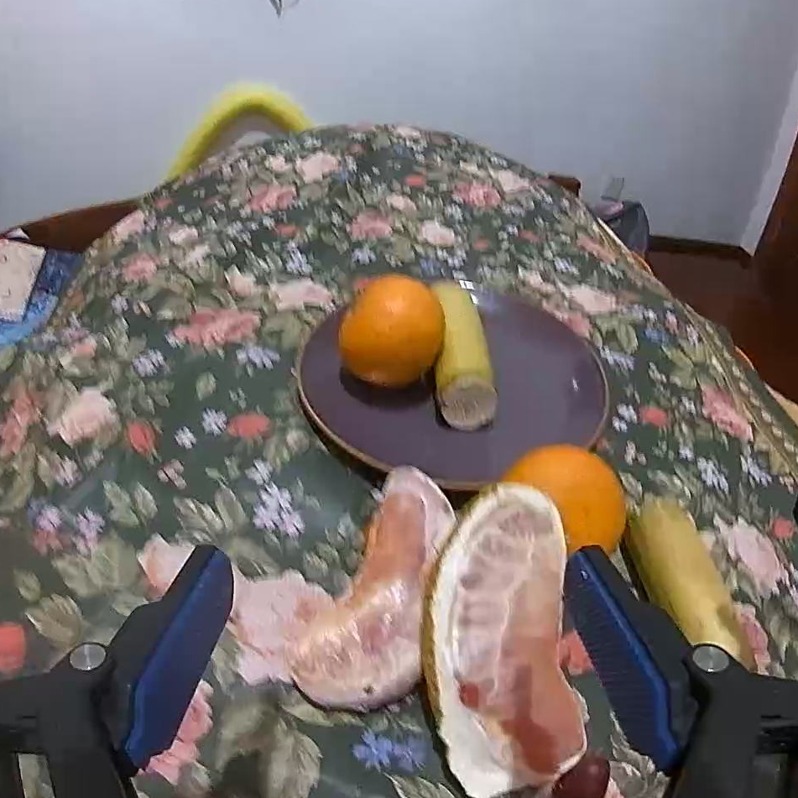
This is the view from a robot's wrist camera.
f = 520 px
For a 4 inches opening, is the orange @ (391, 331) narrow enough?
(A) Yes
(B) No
A
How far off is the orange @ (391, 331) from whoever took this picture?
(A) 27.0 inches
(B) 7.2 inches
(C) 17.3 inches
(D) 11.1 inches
D
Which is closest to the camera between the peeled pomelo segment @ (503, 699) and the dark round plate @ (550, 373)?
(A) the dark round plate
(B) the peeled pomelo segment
B
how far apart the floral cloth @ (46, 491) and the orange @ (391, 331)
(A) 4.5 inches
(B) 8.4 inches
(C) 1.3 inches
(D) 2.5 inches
B
